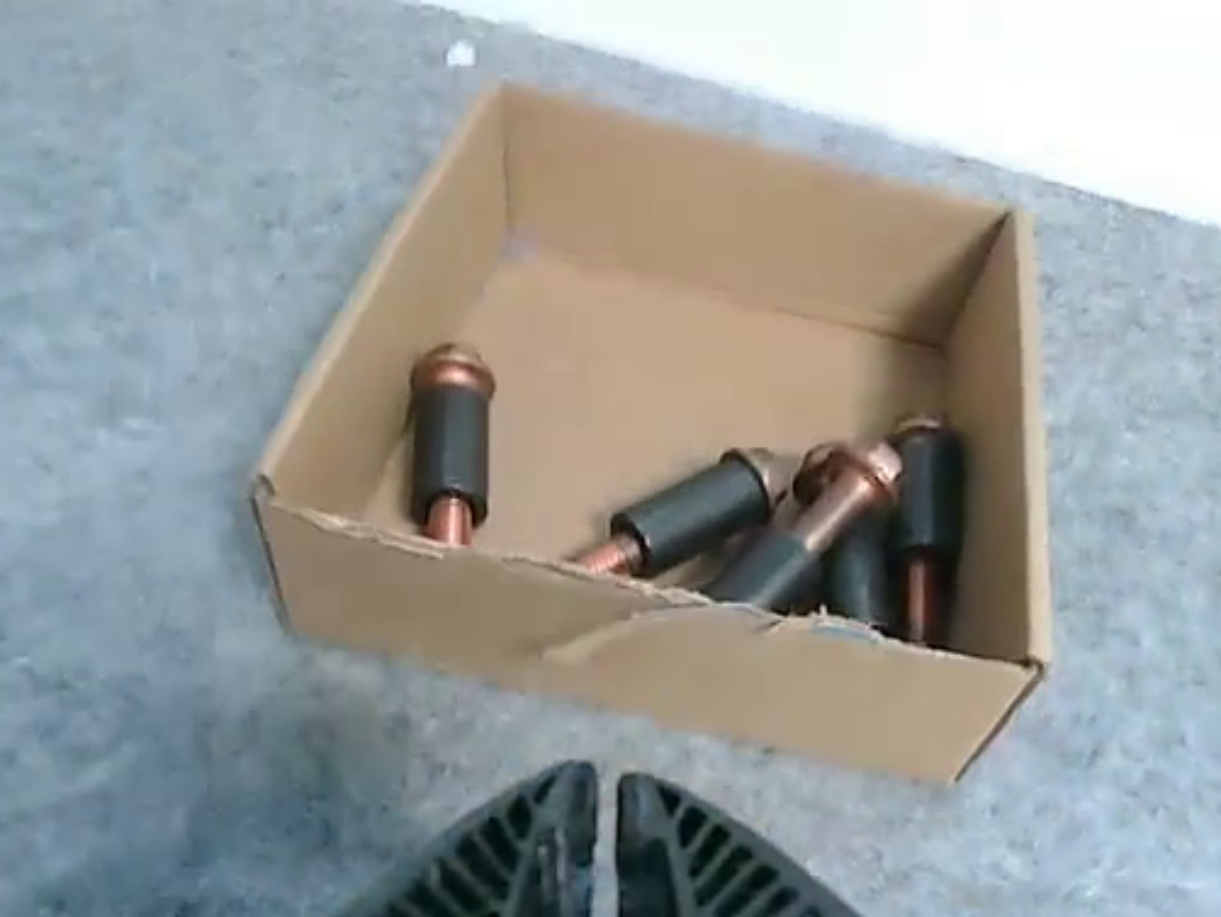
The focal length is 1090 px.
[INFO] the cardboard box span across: 15.3 centimetres
